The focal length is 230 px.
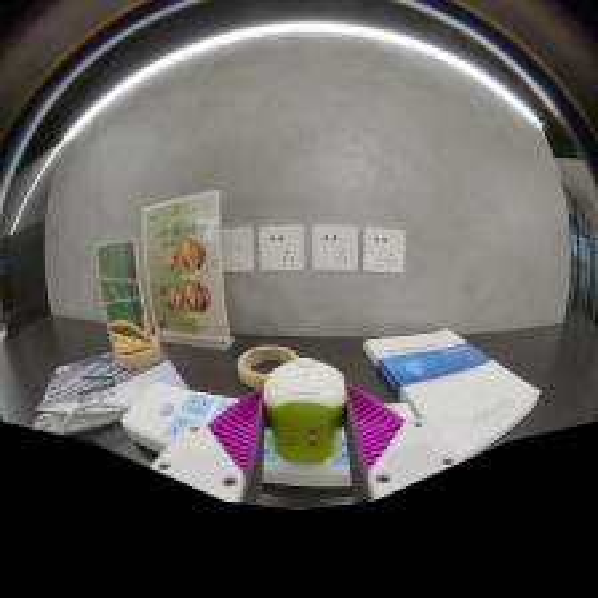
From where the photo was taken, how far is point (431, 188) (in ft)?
1.318

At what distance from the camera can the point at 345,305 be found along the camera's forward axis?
478mm

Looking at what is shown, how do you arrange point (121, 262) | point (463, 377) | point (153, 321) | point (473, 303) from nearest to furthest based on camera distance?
point (463, 377)
point (121, 262)
point (473, 303)
point (153, 321)

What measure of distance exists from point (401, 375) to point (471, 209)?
0.415m

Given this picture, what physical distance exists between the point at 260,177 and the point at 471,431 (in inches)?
21.47

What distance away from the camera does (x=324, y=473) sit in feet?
0.509

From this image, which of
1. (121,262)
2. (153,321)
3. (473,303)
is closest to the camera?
(121,262)

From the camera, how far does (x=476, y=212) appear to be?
40.0 centimetres

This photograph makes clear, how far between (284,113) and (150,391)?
0.562 meters

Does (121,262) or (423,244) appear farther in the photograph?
(423,244)

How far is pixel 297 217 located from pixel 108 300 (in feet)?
1.286

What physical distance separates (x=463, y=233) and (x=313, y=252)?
0.350 metres

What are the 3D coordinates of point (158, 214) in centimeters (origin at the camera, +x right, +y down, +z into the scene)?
(-30.5, -18.1, 41.6)

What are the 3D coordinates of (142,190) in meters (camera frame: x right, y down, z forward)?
(-0.398, -0.273, 0.444)

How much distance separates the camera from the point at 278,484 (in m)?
0.167

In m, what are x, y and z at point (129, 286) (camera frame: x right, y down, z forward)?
(-0.287, -0.019, 0.317)

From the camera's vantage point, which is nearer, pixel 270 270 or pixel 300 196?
pixel 300 196

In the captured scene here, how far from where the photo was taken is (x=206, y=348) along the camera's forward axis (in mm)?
446

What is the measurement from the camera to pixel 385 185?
16.22 inches

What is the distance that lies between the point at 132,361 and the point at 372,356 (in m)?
0.430

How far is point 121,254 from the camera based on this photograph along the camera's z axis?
0.980ft

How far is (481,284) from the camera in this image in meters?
0.439

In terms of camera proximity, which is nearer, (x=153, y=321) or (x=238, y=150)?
(x=238, y=150)
